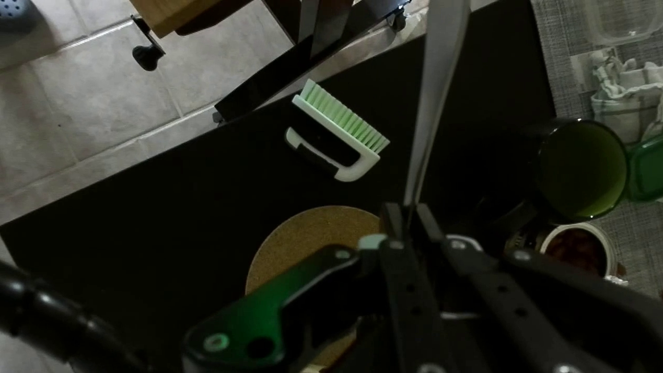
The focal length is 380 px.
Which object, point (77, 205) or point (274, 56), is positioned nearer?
point (77, 205)

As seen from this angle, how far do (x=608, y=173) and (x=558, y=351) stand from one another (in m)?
0.326

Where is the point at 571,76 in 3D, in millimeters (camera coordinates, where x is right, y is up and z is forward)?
(279, 128, 444)

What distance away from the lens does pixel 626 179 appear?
0.332 meters

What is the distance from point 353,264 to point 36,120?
1267 mm

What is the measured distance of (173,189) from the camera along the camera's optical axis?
0.389 m

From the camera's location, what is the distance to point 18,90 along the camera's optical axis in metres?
1.056

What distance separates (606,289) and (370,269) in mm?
65

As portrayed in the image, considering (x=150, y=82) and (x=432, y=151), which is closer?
(x=432, y=151)

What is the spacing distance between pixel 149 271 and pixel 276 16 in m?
0.818

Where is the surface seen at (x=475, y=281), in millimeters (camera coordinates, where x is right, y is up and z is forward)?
(38, -25, 100)

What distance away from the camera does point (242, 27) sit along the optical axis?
3.681 feet

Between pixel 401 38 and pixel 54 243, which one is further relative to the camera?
pixel 401 38

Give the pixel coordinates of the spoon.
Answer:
(438, 76)

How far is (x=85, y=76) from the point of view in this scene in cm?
107.7

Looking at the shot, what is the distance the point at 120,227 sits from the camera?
1.255ft

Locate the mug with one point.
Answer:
(584, 173)

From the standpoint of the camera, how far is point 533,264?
4.54 inches

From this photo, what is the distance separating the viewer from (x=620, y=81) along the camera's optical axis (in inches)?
16.93
